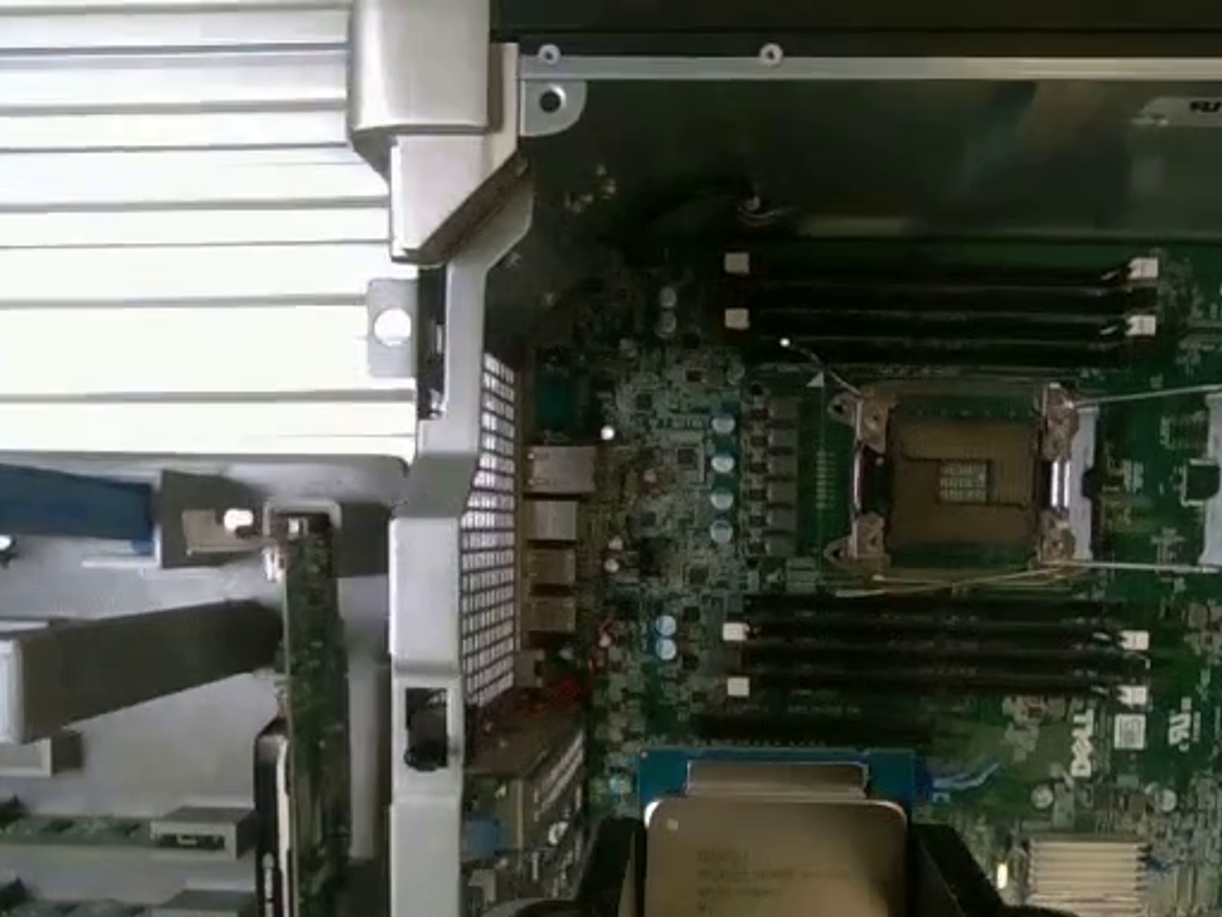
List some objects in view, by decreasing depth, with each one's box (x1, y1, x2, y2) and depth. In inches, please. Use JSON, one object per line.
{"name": "black RAM slot", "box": [692, 709, 931, 750], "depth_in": 14.5}
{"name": "black RAM slot", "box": [742, 592, 1115, 623], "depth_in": 14.4}
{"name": "black RAM slot", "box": [747, 664, 1127, 700], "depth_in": 14.4}
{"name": "black RAM slot", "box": [735, 635, 1148, 678], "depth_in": 14.3}
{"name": "black RAM slot", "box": [747, 616, 1115, 650], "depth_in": 14.2}
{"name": "metal CPU socket", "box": [888, 413, 1038, 552], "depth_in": 14.2}
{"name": "black RAM slot", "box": [802, 337, 1146, 370], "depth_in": 14.1}
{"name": "black RAM slot", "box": [747, 308, 1127, 349], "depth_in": 14.1}
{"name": "black RAM slot", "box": [728, 277, 1158, 318], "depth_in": 14.0}
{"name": "black RAM slot", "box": [728, 241, 1153, 294], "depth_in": 13.9}
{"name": "blue plastic part", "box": [461, 817, 504, 862], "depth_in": 9.4}

